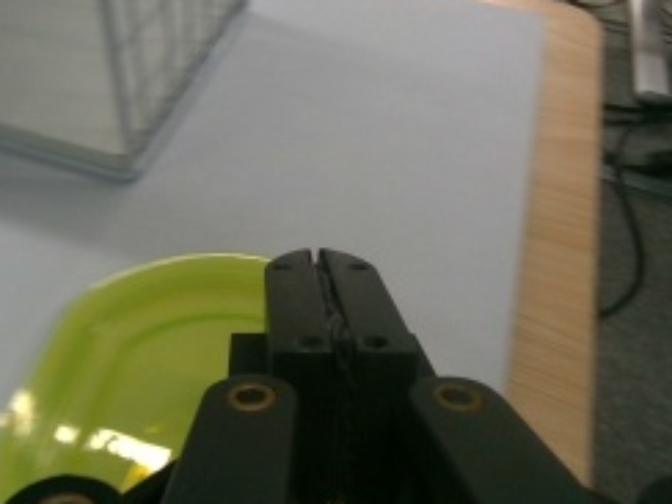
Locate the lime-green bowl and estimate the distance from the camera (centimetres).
<136, 351>, 16 cm
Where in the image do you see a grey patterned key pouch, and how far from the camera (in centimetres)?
Not in frame.
